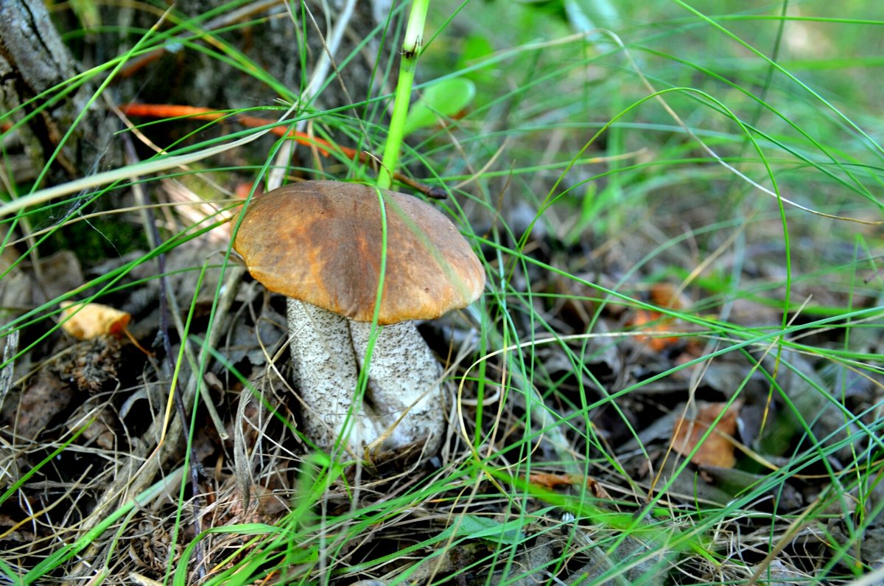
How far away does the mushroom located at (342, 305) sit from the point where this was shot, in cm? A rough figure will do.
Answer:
21 centimeters
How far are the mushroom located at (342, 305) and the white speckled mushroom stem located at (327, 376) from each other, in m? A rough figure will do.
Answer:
0.06 meters
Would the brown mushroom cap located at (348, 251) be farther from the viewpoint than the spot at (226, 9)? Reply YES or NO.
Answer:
NO
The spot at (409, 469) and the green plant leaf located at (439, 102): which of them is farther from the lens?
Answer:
the green plant leaf located at (439, 102)
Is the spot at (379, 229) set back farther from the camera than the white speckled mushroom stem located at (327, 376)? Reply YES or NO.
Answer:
NO
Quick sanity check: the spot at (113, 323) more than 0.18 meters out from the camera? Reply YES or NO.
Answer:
YES
